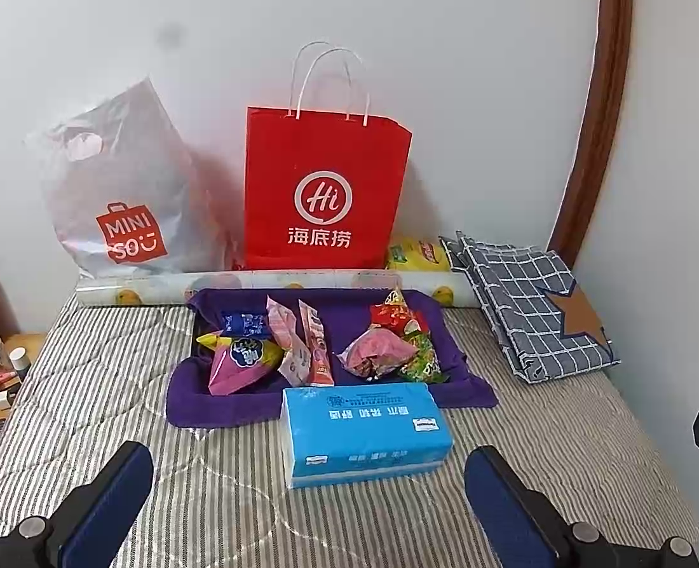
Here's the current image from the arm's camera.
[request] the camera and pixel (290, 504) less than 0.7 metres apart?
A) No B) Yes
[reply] B
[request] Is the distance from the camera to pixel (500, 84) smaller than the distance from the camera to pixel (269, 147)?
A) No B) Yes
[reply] A
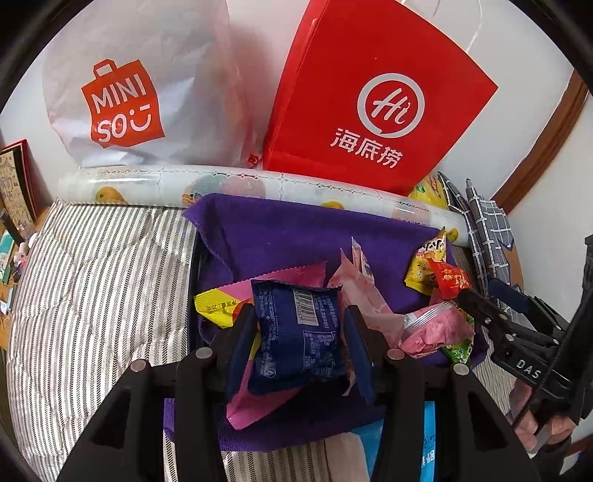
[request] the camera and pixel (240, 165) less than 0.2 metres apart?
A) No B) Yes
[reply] A
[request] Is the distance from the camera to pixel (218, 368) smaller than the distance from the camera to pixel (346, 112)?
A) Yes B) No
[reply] A
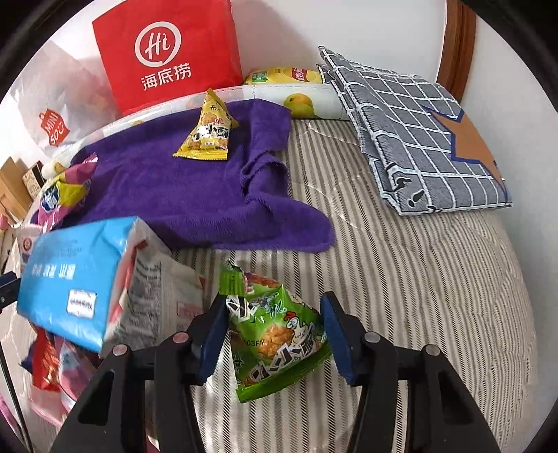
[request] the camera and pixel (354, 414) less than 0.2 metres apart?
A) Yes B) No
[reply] A
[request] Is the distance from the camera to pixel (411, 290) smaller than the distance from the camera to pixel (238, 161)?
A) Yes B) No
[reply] A
